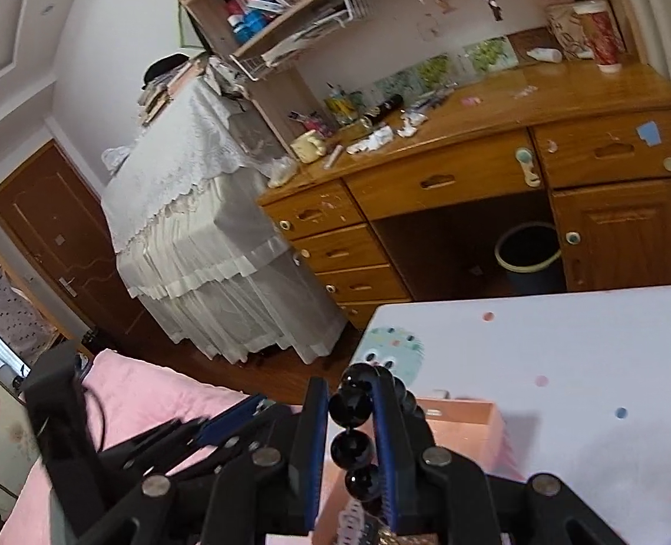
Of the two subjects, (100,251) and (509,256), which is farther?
(100,251)

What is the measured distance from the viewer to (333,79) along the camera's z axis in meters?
1.264

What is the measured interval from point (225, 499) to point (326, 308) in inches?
54.42

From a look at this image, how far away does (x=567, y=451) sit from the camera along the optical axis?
0.763 feet

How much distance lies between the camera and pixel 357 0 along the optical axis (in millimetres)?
816

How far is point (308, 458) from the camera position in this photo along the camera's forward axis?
77 mm

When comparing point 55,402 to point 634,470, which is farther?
point 634,470

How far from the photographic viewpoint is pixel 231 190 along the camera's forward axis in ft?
3.930

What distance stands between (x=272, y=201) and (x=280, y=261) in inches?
10.88

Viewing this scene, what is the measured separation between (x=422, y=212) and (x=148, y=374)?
1.119 metres

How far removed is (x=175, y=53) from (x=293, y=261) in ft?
3.643

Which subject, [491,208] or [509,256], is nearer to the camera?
[509,256]

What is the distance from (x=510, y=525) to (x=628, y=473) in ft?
0.835

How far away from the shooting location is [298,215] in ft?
3.615

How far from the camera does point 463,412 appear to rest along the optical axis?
29.6 centimetres

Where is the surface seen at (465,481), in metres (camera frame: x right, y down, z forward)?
(0.027, 0.044, 0.063)

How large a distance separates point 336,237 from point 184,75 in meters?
0.871

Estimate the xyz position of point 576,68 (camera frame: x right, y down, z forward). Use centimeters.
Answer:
(61.0, -54.0, 66.5)

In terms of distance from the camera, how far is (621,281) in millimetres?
699

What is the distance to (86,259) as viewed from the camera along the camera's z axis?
8.944 feet

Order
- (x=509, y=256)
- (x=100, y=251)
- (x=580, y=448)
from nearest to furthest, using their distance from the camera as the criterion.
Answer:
(x=580, y=448)
(x=509, y=256)
(x=100, y=251)

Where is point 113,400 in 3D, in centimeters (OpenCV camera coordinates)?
(-86.8, 48.0, 114.5)

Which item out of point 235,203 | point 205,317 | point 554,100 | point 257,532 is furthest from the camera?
point 205,317
